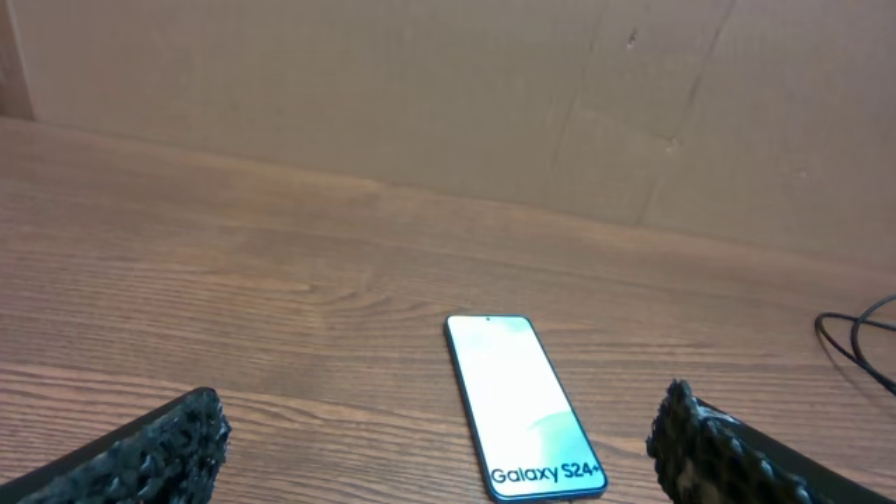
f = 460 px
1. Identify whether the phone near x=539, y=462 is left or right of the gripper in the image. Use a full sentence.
The side of the gripper that the phone near x=539, y=462 is on is the right.
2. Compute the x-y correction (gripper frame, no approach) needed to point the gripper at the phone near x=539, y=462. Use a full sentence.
The alignment correction needed for the phone near x=539, y=462 in the gripper's own frame is 2.2 inches right and 6.5 inches down.
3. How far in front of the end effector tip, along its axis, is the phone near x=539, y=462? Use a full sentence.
Depth-wise, along the approach, the phone near x=539, y=462 lies in front of the fingers by 4.8 inches.
